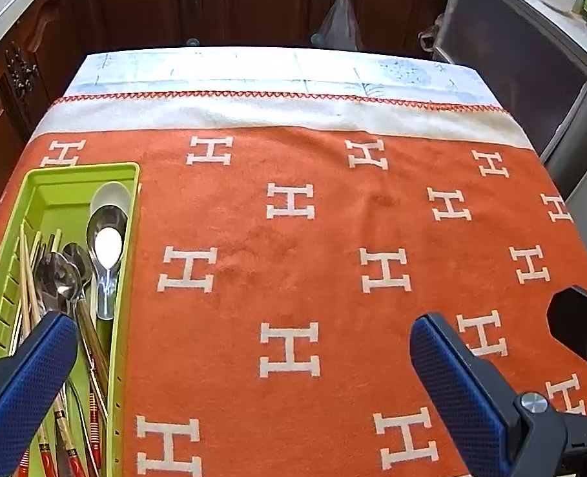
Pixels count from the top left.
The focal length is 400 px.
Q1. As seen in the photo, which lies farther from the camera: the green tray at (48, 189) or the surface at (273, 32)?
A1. The surface at (273, 32) is further away.

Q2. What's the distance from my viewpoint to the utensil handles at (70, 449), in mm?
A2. Close to 228 mm.

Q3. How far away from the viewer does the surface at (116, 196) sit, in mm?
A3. Estimated at 330 mm.

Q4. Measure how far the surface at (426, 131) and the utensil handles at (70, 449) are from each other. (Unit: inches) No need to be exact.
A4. Approximately 20 in.

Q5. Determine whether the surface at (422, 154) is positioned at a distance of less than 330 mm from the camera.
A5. no

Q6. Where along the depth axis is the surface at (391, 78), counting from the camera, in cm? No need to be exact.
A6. It's 55 cm away.

